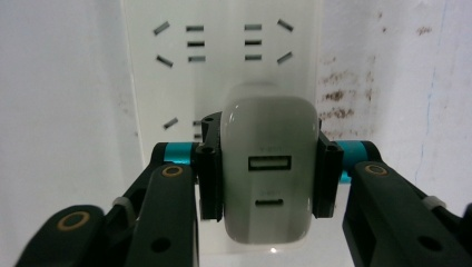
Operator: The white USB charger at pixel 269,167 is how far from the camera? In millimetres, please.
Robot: ~83 mm.
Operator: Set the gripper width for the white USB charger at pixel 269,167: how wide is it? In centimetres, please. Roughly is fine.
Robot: ~3 cm.
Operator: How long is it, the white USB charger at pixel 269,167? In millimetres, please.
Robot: ~66 mm.
